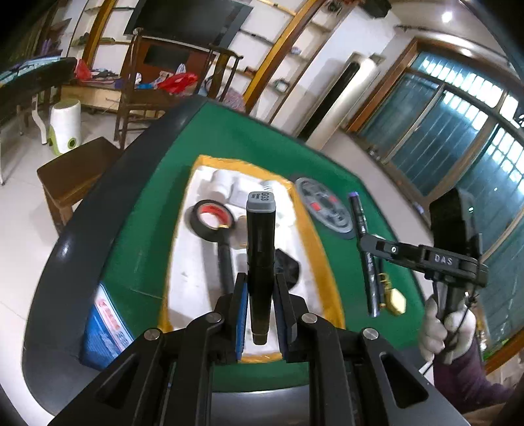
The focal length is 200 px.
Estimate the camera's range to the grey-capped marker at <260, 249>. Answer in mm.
93
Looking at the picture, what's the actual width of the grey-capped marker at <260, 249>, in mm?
13
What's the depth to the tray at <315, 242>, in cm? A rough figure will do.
28
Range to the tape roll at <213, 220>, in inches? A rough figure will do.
10
